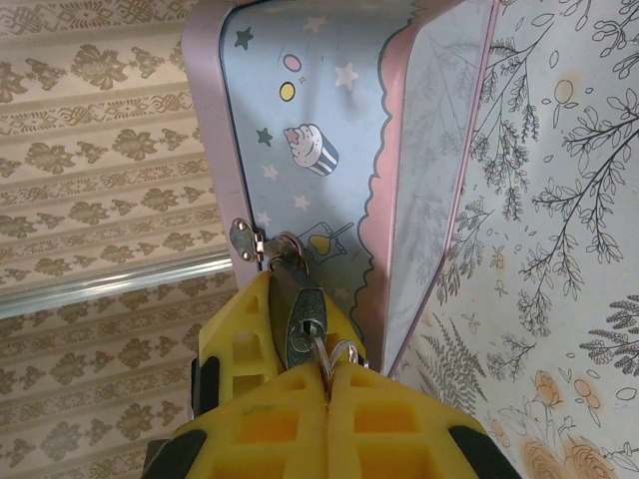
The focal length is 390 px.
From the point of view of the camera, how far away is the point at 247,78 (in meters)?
0.12

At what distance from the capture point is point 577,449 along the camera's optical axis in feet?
0.61

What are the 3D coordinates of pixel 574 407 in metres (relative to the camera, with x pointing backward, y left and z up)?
(-0.183, -0.120, -0.080)

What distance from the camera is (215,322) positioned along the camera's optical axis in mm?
139

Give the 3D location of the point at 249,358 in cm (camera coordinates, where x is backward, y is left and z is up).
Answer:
(-13.0, 2.5, -4.0)

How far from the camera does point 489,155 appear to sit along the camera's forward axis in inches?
8.14

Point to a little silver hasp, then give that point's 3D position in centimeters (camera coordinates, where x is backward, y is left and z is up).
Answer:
[245,240], at (-16.4, 3.2, -0.1)

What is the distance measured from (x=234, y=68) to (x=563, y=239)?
0.15 m

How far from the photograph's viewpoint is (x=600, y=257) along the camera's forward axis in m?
0.15

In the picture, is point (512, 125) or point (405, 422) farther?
point (512, 125)

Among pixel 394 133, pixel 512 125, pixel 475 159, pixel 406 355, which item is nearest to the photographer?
pixel 394 133

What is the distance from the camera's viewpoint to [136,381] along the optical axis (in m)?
0.80

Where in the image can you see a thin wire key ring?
(339, 351)

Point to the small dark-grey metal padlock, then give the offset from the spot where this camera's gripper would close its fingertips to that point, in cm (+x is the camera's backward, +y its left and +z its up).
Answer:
(305, 321), offset (-2.6, 0.7, 1.0)

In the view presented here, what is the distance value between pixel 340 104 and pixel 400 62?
0.02 meters

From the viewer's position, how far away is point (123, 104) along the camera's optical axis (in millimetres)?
599

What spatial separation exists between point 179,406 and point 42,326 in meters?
0.38

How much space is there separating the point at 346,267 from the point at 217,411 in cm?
7.5

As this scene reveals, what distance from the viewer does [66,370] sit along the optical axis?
81.1 centimetres

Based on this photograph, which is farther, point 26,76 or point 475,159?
point 26,76
